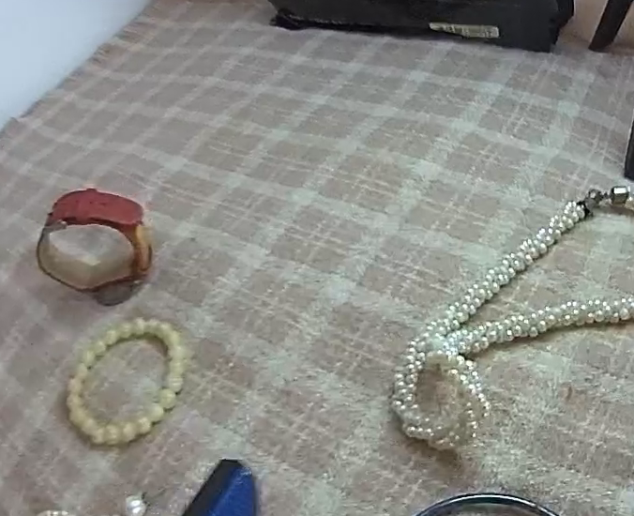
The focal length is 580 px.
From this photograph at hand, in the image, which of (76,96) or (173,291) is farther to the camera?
(76,96)

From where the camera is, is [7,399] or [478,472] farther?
[7,399]

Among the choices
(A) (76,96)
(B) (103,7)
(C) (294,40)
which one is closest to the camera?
(C) (294,40)

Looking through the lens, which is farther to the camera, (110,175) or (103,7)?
(103,7)

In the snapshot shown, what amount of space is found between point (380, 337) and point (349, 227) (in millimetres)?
64

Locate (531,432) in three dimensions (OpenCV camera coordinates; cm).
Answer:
(7.1, 5.9, 17.7)

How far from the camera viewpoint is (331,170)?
294 millimetres

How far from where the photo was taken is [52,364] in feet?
0.845

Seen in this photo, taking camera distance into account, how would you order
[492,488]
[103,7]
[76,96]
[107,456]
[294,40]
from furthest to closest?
[103,7]
[76,96]
[294,40]
[107,456]
[492,488]

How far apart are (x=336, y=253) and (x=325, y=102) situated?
0.419 ft

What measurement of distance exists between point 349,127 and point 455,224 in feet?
0.327

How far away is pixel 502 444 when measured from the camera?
0.583 ft

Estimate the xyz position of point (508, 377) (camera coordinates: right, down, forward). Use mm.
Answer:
(68, 43, 194)

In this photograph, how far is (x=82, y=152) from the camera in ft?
1.254

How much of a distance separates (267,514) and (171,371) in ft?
0.256

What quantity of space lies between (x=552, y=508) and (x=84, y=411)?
0.191m

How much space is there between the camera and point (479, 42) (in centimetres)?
35.6

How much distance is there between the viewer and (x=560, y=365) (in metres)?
0.191

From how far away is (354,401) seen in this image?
204mm

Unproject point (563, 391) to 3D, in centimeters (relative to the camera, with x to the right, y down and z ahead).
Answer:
(8.5, 4.6, 18.4)

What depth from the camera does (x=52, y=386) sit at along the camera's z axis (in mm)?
248

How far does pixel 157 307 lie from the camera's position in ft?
0.864

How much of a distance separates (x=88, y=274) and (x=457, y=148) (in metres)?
0.198
